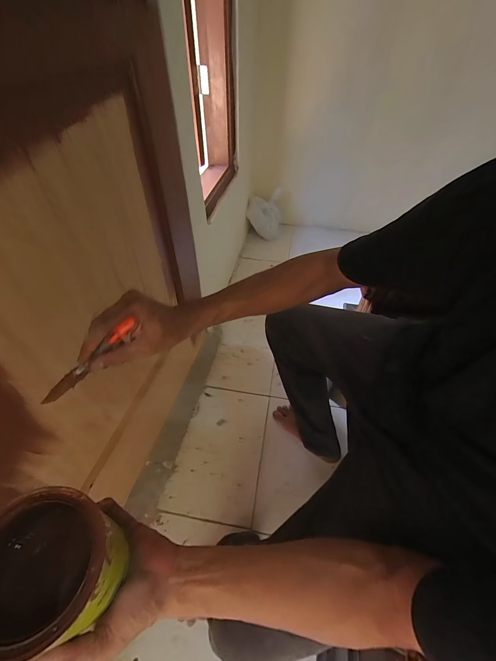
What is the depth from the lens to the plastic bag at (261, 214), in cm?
151.9
